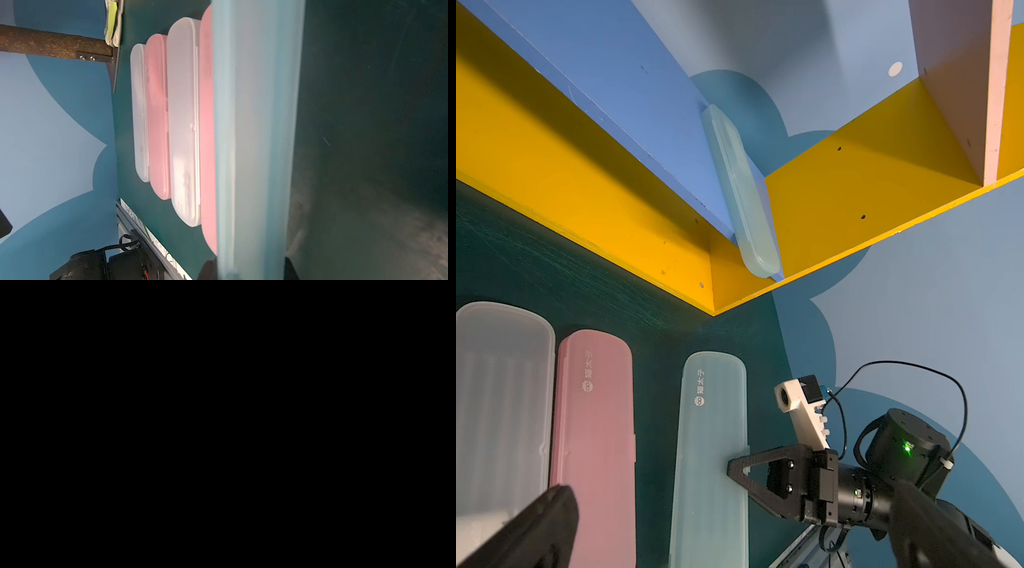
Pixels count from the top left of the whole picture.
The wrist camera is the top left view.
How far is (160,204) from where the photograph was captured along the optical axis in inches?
15.81

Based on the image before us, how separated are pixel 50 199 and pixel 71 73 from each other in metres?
0.322

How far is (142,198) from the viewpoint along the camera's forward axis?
0.496 m

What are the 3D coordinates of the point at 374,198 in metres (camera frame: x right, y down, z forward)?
(0.081, 0.029, 0.122)

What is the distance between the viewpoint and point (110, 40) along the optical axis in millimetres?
566

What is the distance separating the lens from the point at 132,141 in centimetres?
53.2

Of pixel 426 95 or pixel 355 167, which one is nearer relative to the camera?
pixel 426 95

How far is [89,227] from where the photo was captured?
733mm

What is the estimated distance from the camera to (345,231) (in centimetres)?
13.7

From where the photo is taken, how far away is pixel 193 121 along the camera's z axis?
252mm

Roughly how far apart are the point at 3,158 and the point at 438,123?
815 mm

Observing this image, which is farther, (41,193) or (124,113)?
(41,193)

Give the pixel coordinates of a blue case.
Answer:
[258,104]

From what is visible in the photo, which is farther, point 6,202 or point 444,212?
point 6,202

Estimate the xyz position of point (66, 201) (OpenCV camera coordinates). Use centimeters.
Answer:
(-43.6, 15.9, 69.1)

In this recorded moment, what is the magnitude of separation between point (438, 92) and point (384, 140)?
0.029m

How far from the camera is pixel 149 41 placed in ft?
1.120

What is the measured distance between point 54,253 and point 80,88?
435 millimetres
